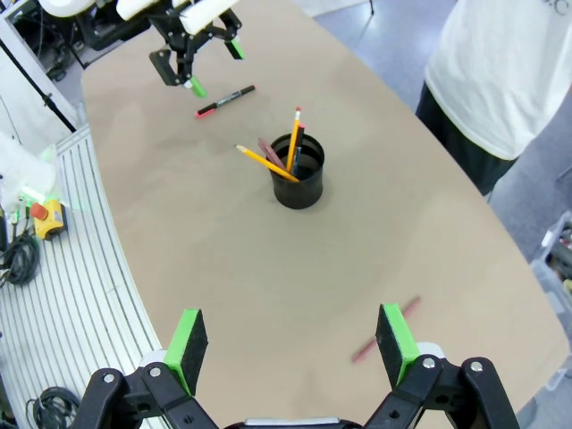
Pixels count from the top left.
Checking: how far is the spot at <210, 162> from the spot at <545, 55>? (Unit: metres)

0.643 m.

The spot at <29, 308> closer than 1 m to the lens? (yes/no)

Yes.

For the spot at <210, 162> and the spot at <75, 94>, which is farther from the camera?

The spot at <75, 94>.

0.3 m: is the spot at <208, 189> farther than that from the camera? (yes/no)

Yes.

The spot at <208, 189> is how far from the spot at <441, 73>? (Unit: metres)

0.583 m.

